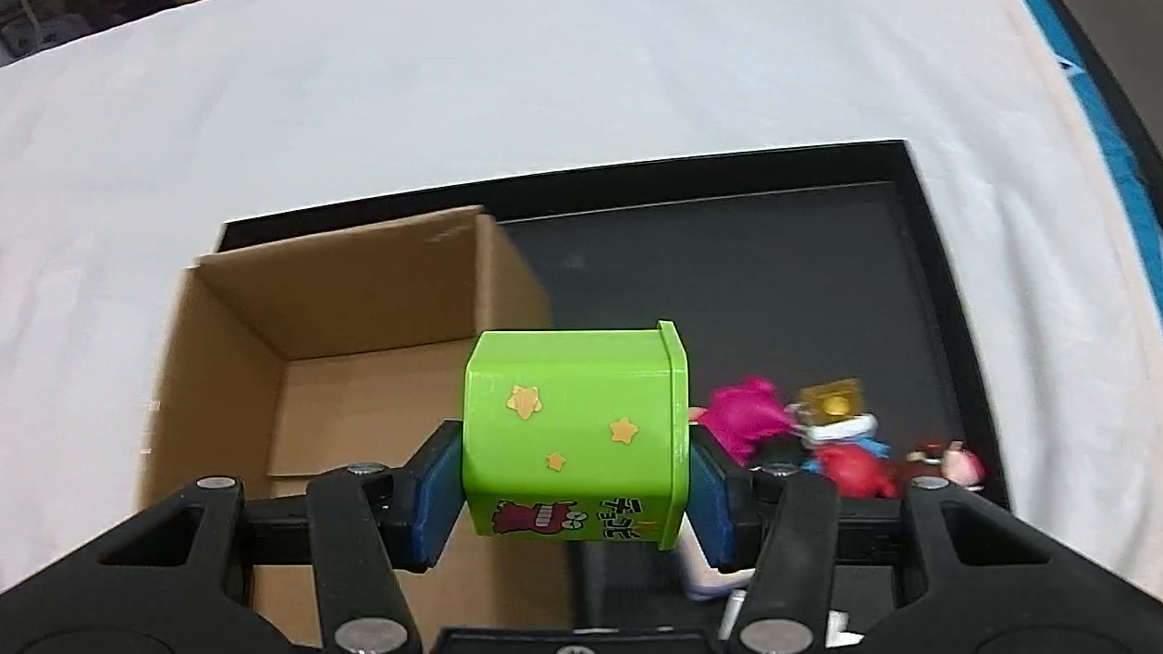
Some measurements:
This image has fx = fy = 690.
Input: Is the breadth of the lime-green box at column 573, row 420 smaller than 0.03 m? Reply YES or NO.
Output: NO.
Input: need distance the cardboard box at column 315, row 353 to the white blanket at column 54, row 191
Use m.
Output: Approximately 0.43 m.
